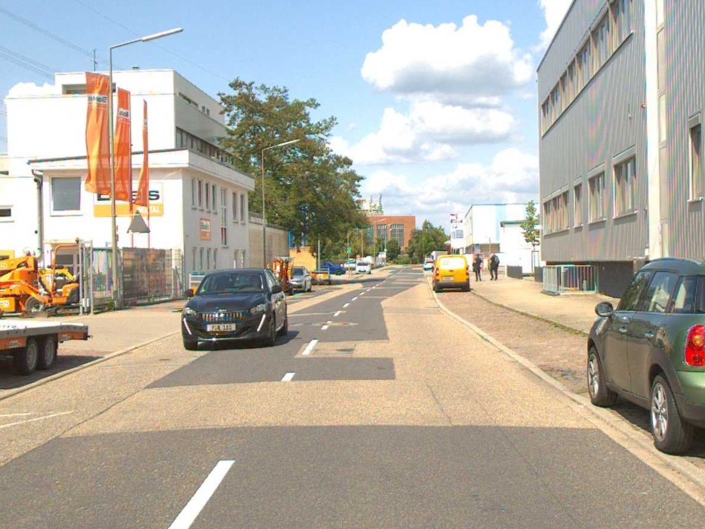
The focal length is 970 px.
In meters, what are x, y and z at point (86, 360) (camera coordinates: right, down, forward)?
(-4.58, 1.59, 17.05)

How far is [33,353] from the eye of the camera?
14.9 metres

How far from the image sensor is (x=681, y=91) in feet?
73.5

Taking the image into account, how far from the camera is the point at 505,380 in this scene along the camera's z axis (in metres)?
13.1

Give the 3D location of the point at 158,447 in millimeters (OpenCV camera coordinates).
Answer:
(-1637, 1473, 8292)

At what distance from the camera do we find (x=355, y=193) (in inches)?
3090

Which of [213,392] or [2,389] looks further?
[2,389]

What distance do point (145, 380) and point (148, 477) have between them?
22.1 feet

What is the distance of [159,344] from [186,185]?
24068mm

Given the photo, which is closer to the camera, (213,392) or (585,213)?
(213,392)

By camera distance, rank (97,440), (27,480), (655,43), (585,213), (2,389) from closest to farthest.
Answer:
(27,480) < (97,440) < (2,389) < (655,43) < (585,213)

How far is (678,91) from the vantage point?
2267 centimetres

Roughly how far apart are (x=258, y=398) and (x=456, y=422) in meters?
2.72

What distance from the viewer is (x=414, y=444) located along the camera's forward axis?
8210 mm

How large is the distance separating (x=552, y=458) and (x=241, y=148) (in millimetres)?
68482

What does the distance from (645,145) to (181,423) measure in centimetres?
1909

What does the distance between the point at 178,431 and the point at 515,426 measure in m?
3.16

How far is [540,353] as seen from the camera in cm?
1666

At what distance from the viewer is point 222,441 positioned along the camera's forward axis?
838cm

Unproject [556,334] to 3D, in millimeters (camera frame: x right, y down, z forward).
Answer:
(4415, 1448, 20793)

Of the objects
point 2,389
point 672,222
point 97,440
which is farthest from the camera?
point 672,222

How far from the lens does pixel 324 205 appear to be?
72.6 m

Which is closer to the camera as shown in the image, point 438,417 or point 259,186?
point 438,417
